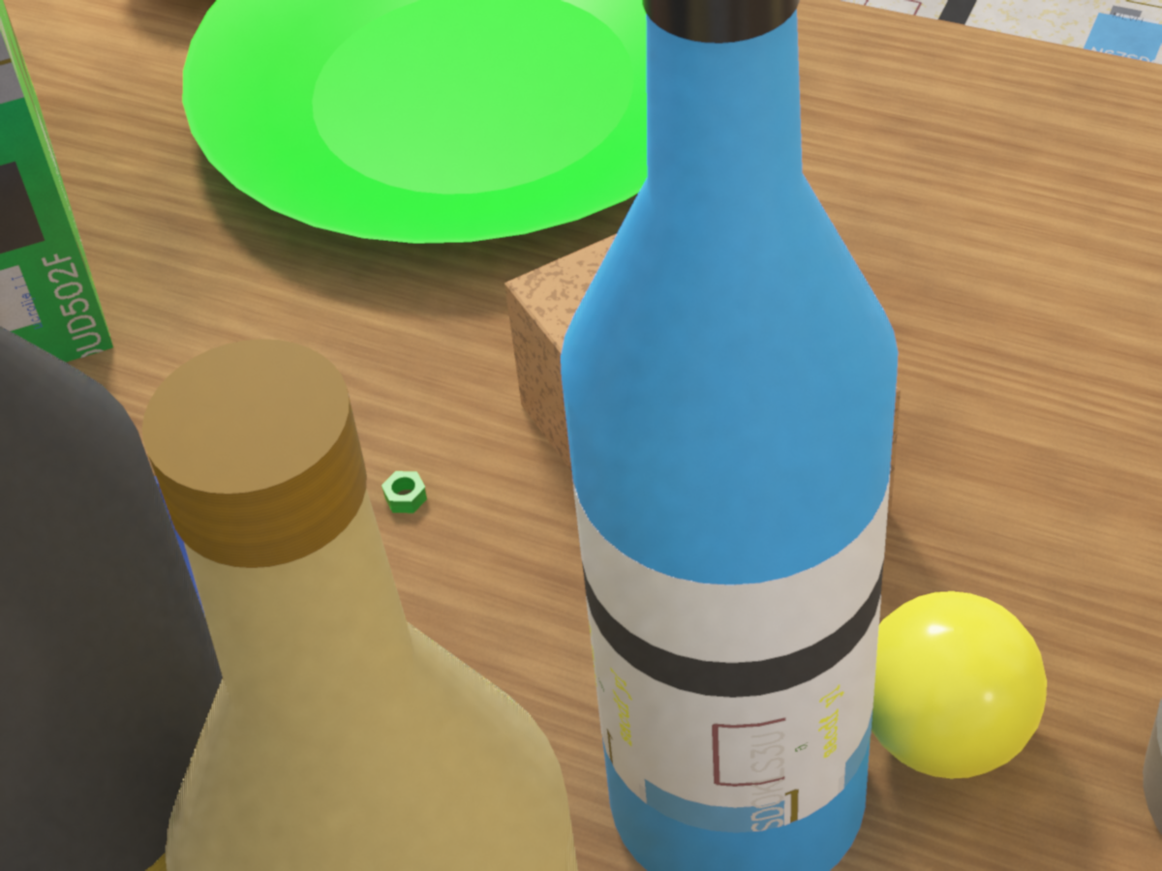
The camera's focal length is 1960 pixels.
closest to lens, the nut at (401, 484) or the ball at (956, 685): ball
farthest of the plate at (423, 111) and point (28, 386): plate at (423, 111)
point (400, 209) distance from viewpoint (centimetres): 74.7
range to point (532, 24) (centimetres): 82.9
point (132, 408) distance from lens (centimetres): 70.1
